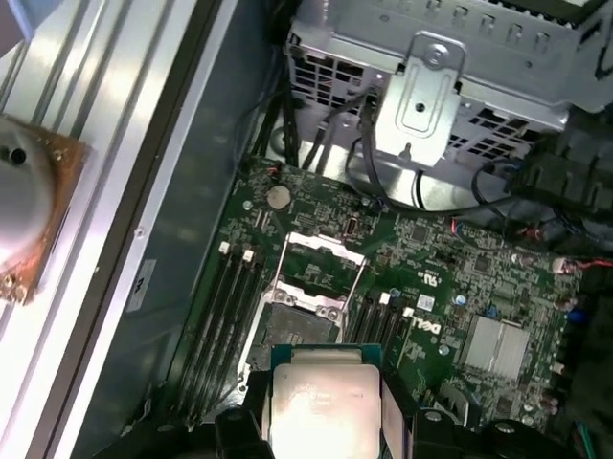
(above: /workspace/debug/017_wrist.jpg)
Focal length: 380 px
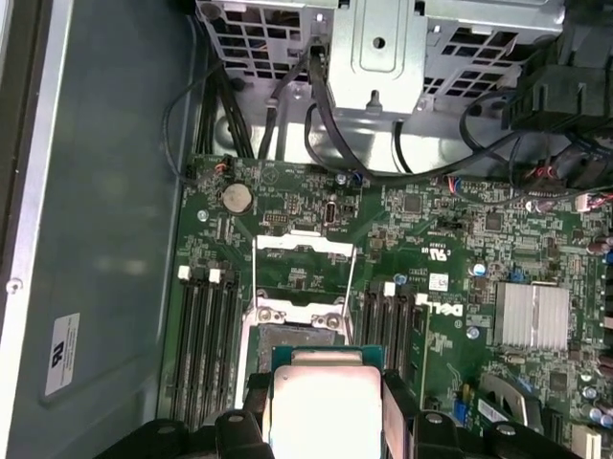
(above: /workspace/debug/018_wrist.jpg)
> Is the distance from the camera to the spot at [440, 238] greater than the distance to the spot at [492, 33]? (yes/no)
Yes
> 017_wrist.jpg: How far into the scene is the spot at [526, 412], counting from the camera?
About 31.1cm
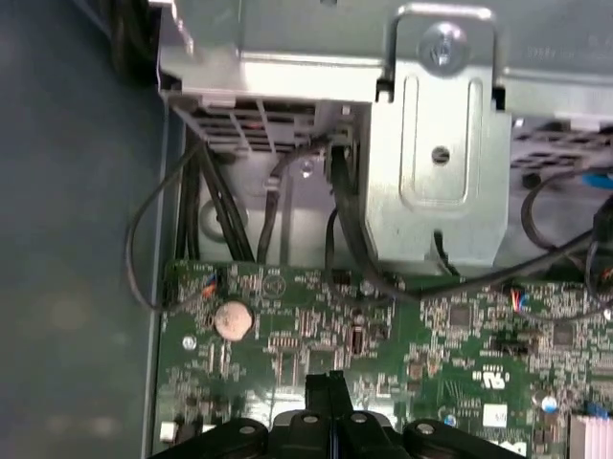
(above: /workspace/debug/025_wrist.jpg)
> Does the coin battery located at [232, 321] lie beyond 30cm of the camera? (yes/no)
No
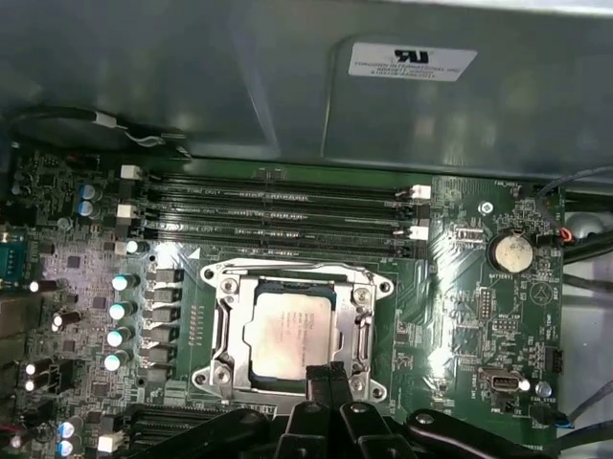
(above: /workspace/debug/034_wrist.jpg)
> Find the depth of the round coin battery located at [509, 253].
About 19.8cm
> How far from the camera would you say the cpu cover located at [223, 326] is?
About 19.8cm
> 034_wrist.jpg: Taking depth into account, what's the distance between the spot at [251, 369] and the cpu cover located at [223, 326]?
About 2.7cm
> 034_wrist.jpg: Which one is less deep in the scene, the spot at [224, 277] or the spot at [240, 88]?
The spot at [240, 88]
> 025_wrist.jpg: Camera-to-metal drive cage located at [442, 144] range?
About 12.7cm
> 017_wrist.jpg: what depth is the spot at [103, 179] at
About 35.0cm
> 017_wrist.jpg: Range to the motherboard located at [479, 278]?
About 31.9cm
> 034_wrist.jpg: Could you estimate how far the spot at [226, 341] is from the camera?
About 19.7cm
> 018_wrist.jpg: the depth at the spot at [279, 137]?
About 28.6cm
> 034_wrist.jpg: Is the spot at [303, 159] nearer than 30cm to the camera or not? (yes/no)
Yes
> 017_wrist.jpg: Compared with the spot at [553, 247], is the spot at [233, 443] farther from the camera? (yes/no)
No
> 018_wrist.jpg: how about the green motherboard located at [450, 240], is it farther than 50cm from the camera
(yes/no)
No
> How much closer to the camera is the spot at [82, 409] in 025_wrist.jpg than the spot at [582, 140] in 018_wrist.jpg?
7.6cm
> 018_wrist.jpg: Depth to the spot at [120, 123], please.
About 18.1cm
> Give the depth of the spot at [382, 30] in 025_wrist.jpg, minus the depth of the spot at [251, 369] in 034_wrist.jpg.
-6.8cm
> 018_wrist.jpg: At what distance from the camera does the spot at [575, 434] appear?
About 25.3cm
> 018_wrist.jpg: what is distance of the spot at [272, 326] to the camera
About 25.8cm
